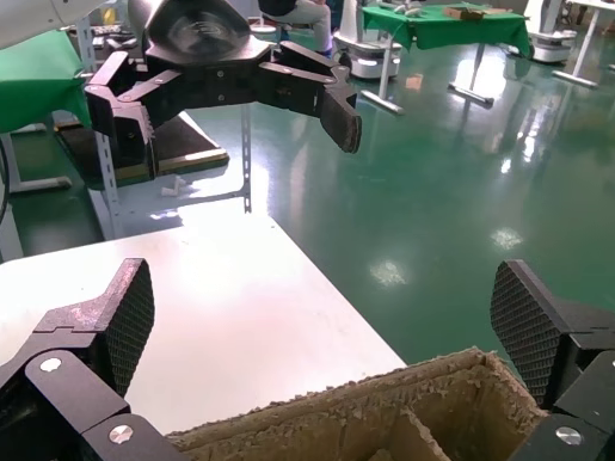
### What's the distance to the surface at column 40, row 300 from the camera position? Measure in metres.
roughly 0.90 metres

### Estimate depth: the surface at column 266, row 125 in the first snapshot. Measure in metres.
roughly 3.79 metres

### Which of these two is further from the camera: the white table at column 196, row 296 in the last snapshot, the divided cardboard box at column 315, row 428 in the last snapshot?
the white table

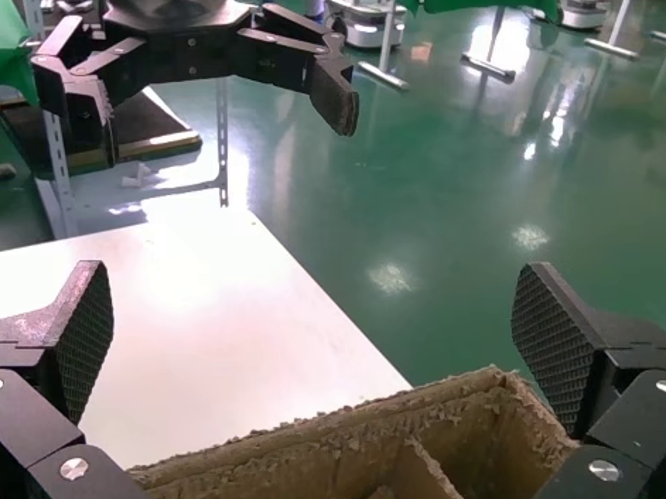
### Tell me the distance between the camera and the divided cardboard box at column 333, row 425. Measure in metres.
roughly 0.44 metres

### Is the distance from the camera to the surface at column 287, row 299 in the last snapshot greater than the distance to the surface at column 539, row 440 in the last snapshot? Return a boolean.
true

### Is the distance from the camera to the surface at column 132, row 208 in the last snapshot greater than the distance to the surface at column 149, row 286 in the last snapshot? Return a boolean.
true

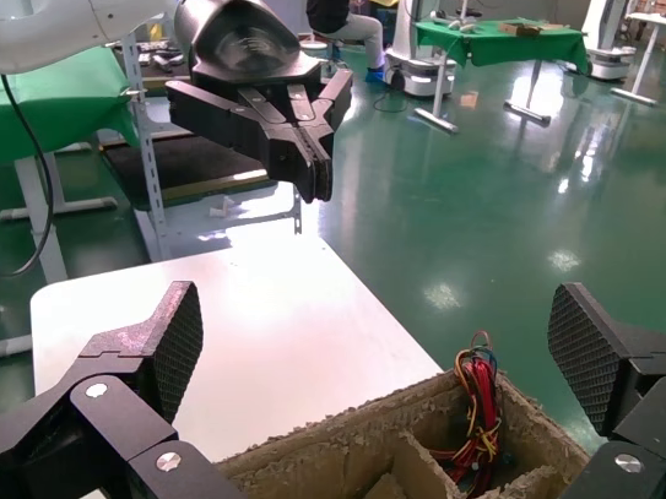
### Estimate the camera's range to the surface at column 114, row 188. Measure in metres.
roughly 2.78 metres

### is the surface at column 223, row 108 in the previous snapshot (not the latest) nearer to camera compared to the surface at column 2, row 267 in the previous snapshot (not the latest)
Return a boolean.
false

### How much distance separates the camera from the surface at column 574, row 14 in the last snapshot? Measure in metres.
roughly 7.57 metres

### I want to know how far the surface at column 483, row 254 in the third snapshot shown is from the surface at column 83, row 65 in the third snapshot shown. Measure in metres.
roughly 1.83 metres

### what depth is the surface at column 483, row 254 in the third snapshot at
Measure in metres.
roughly 2.55 metres

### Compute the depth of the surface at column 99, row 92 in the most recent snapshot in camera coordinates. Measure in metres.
roughly 1.39 metres

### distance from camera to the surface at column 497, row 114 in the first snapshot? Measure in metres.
roughly 4.04 metres

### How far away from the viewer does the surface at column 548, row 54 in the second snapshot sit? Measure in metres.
roughly 4.83 metres

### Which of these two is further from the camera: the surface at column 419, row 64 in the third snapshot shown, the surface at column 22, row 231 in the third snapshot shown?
the surface at column 419, row 64 in the third snapshot shown

